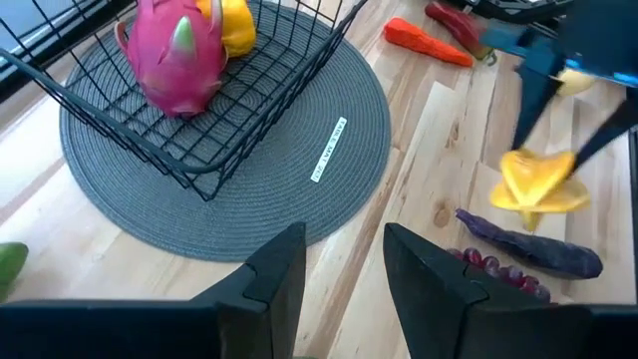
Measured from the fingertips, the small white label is 0.27m away.
